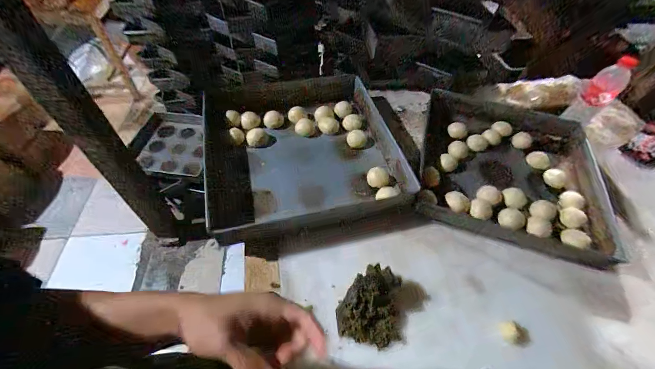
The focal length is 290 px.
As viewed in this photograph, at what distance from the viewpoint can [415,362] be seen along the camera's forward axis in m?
0.480

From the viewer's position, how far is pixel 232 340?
263mm

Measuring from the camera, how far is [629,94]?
948 mm

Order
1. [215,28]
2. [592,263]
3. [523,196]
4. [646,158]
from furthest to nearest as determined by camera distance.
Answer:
[646,158], [523,196], [592,263], [215,28]

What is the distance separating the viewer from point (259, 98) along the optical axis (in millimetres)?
712

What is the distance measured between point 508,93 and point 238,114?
30.83 inches

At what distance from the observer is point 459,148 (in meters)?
0.769

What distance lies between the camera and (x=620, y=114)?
0.947 metres

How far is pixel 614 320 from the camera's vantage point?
532mm

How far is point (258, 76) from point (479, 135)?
0.593 m

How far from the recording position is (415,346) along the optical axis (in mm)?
491

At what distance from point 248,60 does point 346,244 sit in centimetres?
40.4

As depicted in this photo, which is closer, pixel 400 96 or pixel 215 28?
pixel 215 28

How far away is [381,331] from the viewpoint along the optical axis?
0.485 m

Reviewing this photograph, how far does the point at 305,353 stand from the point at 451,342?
1.098ft

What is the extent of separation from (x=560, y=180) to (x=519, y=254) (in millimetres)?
286

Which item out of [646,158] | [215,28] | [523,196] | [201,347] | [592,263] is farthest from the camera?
[646,158]

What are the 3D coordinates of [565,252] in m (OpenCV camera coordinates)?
(0.477, 0.135, 0.586)

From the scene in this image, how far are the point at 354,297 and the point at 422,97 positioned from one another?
0.641 meters

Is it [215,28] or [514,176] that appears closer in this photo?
[215,28]

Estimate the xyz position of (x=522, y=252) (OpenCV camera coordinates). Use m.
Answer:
(0.396, 0.138, 0.594)

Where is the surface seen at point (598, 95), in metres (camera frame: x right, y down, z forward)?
(0.691, -0.226, 0.746)

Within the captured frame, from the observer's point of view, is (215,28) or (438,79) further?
(438,79)
